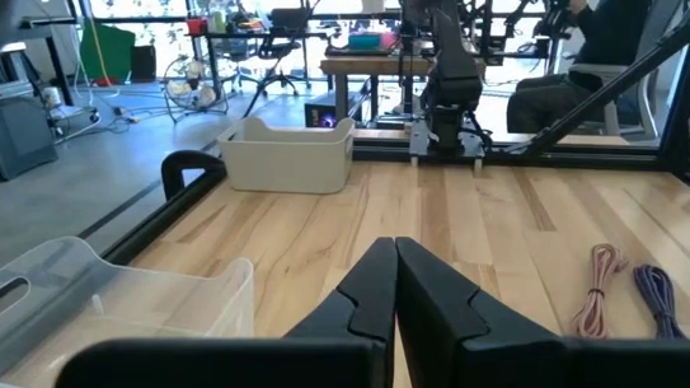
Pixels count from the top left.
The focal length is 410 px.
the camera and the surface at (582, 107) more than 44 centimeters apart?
Yes.

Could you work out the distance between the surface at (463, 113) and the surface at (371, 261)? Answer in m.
0.653 meters.

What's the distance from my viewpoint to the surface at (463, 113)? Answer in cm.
69.4 centimeters.

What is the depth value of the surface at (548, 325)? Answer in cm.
36.4 centimeters.

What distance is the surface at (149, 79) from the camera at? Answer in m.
3.917 meters.

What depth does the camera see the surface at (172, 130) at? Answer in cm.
364.7 centimeters.

